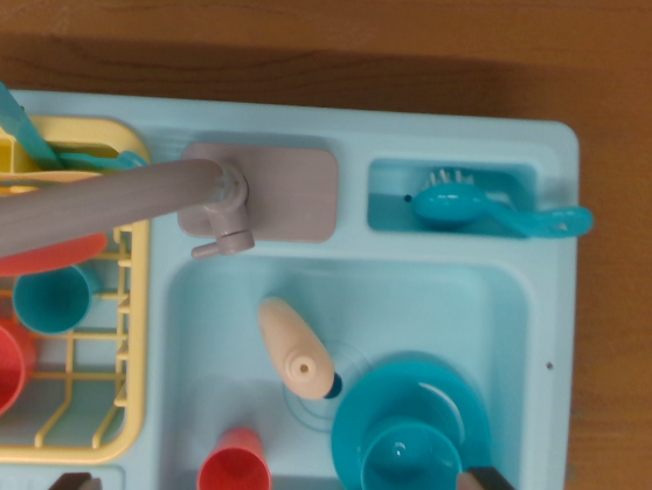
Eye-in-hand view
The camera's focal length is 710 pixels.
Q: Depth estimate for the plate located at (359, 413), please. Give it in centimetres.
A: ~43.5 cm
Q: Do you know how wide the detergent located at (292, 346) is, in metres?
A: ~0.029 m
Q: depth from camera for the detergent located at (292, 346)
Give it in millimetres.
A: ~365 mm
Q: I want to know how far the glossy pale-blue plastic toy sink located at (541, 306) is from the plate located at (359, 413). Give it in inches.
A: ~4.9 in
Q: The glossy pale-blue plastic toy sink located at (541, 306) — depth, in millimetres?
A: ~390 mm
